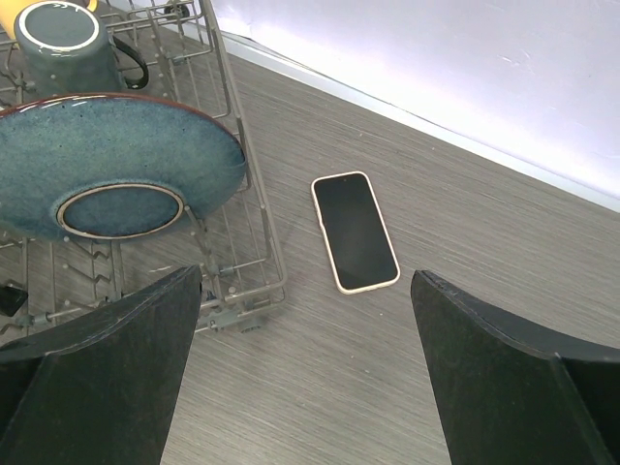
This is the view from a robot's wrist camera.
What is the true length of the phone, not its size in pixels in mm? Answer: My estimate is 153 millimeters.
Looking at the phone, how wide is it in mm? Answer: Around 78 millimeters across.
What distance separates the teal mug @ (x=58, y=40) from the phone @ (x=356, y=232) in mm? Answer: About 373 millimeters.
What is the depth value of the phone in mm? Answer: About 459 millimeters.
